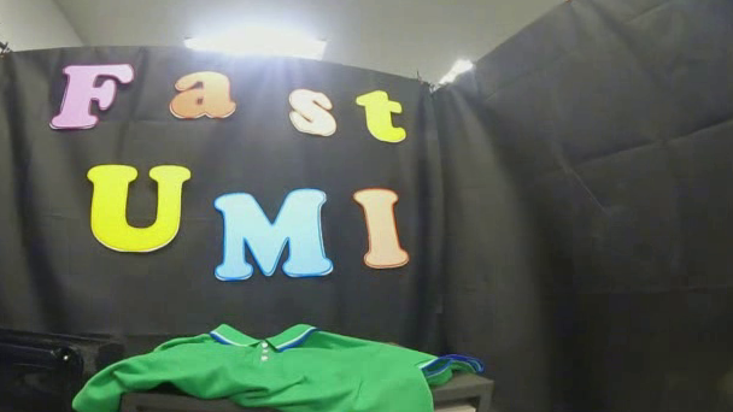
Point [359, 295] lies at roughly 1.1 m from the camera.
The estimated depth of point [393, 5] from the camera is 2.4 m.
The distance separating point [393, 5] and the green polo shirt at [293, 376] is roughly 2.8 m.
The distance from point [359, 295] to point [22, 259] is 1.0 m.
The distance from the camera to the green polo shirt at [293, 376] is 0.3 m.
